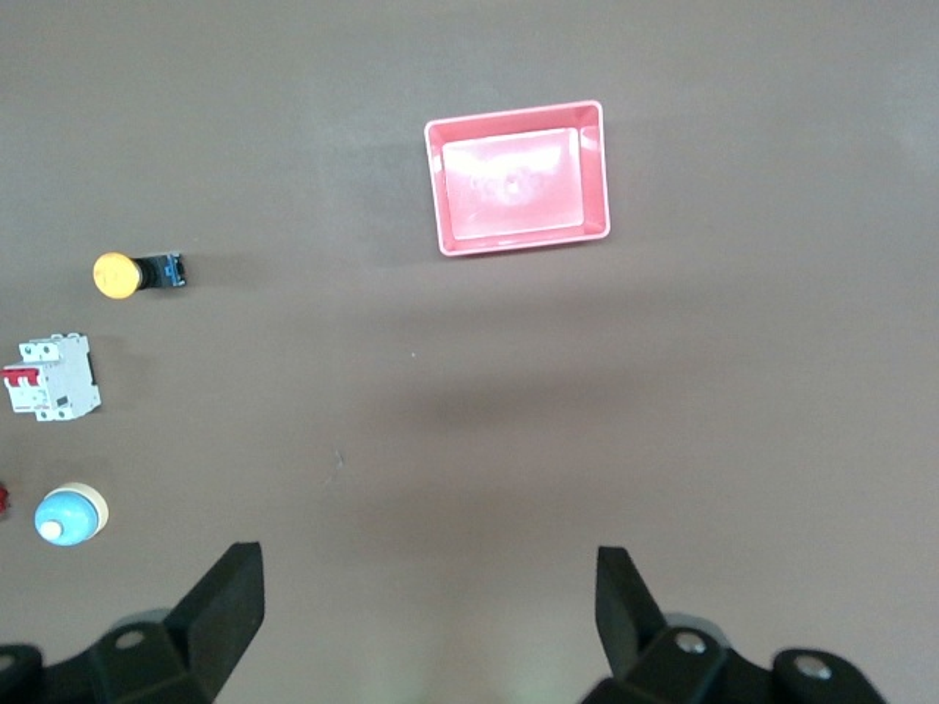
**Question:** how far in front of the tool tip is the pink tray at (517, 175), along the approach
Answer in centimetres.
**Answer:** The remaining forward travel before the fingers are even with the pink tray at (517, 175) is 38.8 centimetres.

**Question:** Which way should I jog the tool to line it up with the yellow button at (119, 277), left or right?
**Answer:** Horizontally, the yellow button at (119, 277) is offset from the gripper to the left.

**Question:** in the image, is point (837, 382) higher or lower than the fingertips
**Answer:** In the image, point (837, 382) appears higher than the fingertips.

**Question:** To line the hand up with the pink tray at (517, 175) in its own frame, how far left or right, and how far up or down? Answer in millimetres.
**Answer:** In the gripper's own frame, pointing the fingers straight at the pink tray at (517, 175) calls for a shift of 55 millimetres right and 183 millimetres up.

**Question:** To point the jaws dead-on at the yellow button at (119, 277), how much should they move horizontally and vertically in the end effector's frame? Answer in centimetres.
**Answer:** In the gripper frame, pointing the fingers straight at the yellow button at (119, 277) calls for a shift of 28.7 centimetres left and 8.7 centimetres up.

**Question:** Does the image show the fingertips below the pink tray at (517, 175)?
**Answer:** Yes.

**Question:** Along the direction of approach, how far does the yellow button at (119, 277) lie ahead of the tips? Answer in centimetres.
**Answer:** Counting only the direction the gripper points, the yellow button at (119, 277) is ahead of the jaw tips by 33.0 centimetres.

